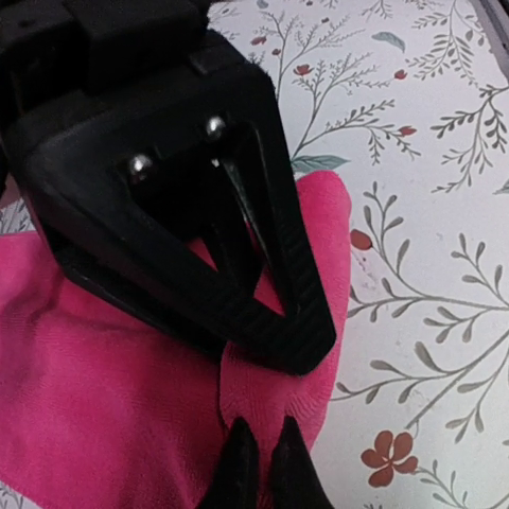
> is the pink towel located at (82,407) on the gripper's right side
Nope.
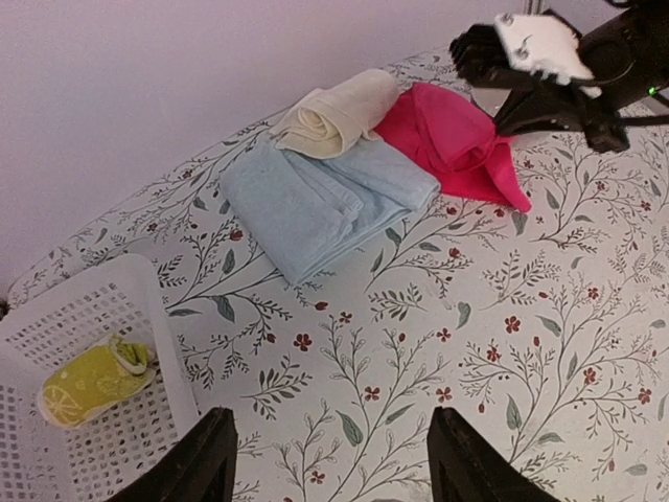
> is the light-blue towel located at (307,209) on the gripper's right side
Nope.
